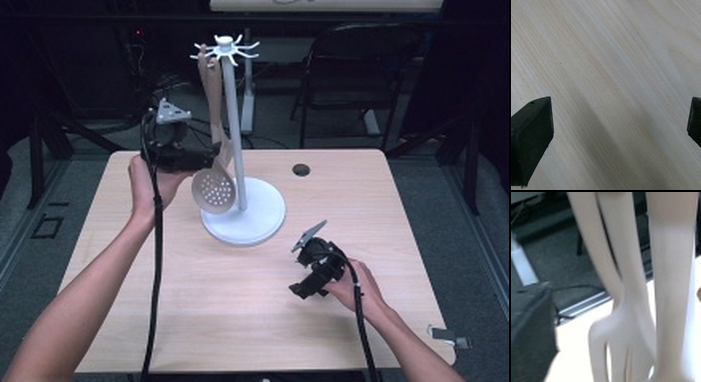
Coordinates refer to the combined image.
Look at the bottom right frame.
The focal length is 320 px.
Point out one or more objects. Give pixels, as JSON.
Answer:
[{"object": "slotted spatula", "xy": [616, 354]}]

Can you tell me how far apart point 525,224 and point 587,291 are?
72.7cm

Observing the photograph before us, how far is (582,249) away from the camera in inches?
66.25

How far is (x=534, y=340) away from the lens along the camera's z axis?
0.294ft

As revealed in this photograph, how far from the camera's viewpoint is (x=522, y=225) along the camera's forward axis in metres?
1.932

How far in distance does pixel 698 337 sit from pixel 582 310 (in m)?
0.971

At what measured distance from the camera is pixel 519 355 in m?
0.080

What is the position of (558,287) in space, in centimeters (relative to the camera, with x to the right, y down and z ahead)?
(-21.2, 0.2, 151.0)

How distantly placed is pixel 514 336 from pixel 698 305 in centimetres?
43.2

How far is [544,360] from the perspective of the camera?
9.7cm

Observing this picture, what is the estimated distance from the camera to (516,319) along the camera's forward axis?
8.4 cm

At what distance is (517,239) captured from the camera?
1.845 m

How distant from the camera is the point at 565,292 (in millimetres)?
1469

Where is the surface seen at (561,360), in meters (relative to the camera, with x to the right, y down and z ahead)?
(-0.059, 0.099, 0.443)
